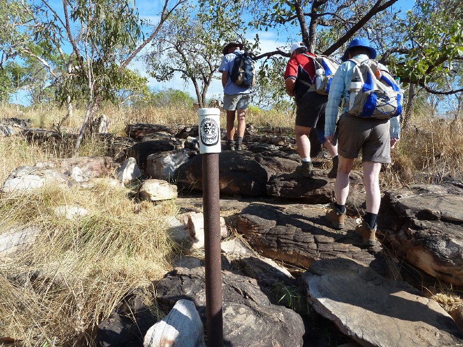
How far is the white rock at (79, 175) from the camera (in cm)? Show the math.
Edge pixels: (69, 171), (93, 177)
True span ≈ 37.0 cm
Span in pixels = √((93 − 69)² + (177 − 171)²) = 25 px
Focal length ≈ 350 px
Depth = focal length × true span / span in pixels = 350 × 37.0 / 25 = 518.0 cm
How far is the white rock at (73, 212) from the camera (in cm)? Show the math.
Edge pixels: (54, 212), (88, 212)
True span ≈ 38.1 cm
Span in pixels = 88 − 54 = 34 px
Depth = focal length × true span / span in pixels = 350 × 38.1 / 34 = 392.2 cm
